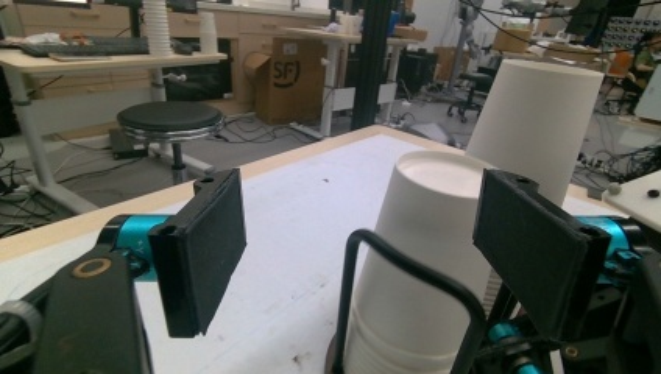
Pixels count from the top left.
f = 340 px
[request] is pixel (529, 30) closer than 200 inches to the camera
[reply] Yep
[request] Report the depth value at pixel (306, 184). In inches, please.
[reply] Somewhere near 18.5 inches.
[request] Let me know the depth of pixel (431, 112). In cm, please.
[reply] It's about 346.0 centimetres away.
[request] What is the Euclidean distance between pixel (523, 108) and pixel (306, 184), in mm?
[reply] Just about 315 millimetres.
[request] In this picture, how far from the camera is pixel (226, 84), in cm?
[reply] The depth is 275.4 centimetres.
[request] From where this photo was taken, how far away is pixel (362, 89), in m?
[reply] Roughly 1.472 metres from the viewpoint.
